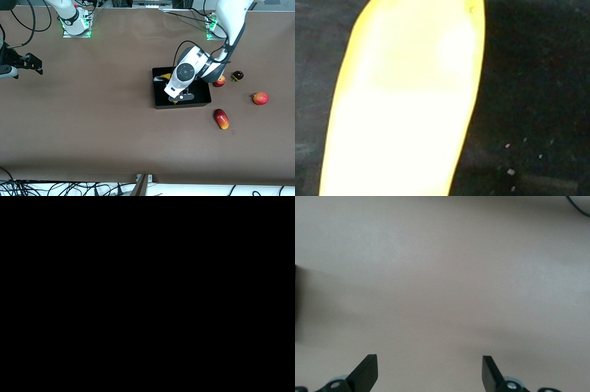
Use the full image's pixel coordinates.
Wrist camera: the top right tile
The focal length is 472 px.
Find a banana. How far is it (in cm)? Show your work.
Pixel: (402, 152)
Opposite edges: (325, 140), (456, 167)
Apparent size = √((456 - 325)² + (167 - 140)²) = 134 px
Actual size ≈ 3.2 cm
Distance from the camera = focal length × actual size / apparent size = 472 × 3.2 / 134 = 11.3 cm
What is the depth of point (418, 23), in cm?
10.3
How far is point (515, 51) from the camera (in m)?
0.225
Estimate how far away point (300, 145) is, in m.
0.250
